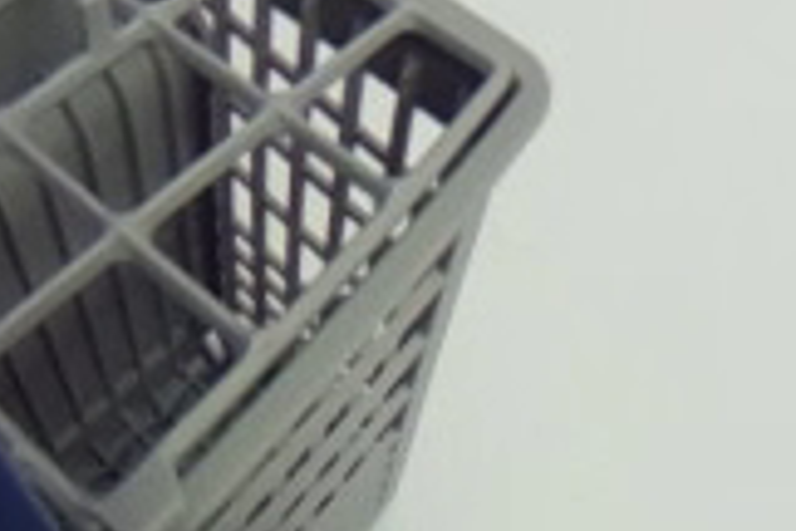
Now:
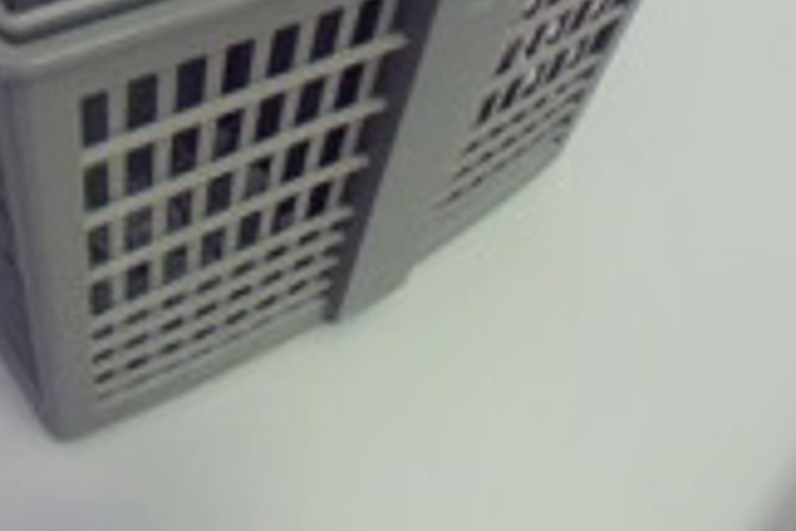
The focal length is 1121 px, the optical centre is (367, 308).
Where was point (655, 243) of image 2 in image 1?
[602, 506]
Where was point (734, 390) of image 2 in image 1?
out of view
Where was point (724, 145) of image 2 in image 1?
[689, 335]
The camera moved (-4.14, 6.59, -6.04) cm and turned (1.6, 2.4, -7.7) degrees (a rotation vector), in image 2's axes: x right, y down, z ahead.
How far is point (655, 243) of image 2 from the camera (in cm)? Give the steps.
In image 1: (602, 506)
Lens distortion: small
Corrected for the turn = (602, 506) rotated by (-1.6, -2.4, 7.7) degrees = (524, 563)
Disparity in y = 563 − 243 = 320 px
Pixels from centre = 563 − 308 = 255 px
Depth = (focal length × move down − pixels from centre × move ahead) / disparity = (1121 × 6.59 − 255 × (-6.04)) / 320 = (7387.39 − (-1540.2)) / 320 = 8927.59 / 320 = 27.9 cm
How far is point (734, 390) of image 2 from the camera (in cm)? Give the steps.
In image 1: out of view, so can't triangulate
Depth ≈ 25.5 cm
